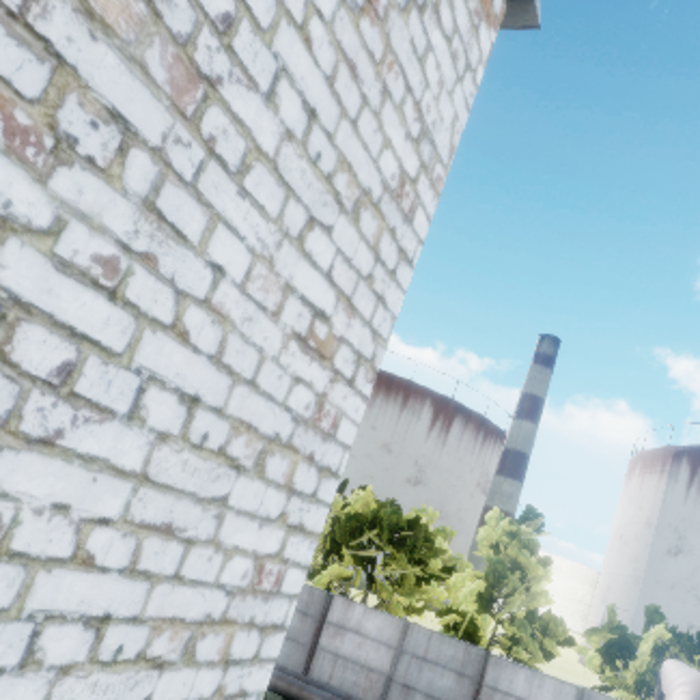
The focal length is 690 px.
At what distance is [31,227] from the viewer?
3.07 metres

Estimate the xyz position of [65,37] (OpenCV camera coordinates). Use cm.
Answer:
(-115, -127, 307)

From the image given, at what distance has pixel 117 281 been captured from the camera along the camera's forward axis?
3491 mm

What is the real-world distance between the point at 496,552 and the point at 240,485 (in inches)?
857

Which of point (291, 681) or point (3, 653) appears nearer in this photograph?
point (3, 653)

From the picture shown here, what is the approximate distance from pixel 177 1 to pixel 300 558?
3876 millimetres

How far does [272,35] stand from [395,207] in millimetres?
1942

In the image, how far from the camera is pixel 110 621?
12.5 ft

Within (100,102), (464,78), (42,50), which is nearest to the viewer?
(42,50)

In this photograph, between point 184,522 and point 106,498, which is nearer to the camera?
point 106,498

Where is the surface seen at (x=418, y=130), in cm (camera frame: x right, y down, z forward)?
(61, -183, 593)

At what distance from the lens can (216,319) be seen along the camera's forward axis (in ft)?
13.6

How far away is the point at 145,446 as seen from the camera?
3822mm

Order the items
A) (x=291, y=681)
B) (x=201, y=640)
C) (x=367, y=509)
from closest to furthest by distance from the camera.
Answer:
(x=201, y=640)
(x=291, y=681)
(x=367, y=509)

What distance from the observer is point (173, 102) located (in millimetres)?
3613

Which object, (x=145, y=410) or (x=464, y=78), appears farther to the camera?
(x=464, y=78)

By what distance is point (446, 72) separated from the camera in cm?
619

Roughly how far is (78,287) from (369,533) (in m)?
24.8

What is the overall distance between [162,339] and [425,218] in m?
3.25

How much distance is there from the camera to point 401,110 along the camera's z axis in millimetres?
5616

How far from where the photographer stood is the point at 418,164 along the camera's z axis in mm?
6039

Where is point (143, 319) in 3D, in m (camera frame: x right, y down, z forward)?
(-1.03, -0.14, 3.67)

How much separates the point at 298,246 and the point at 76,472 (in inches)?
80.9
